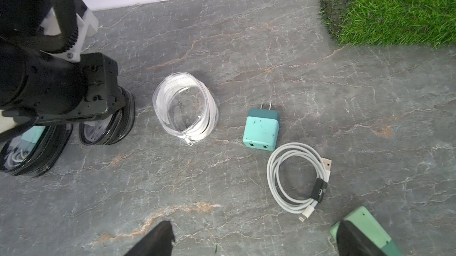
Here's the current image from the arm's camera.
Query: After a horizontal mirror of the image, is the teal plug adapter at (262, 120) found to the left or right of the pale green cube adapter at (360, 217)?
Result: right
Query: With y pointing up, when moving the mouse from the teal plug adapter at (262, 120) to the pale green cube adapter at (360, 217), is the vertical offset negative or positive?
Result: negative
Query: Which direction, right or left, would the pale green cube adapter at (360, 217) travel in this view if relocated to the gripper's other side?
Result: left
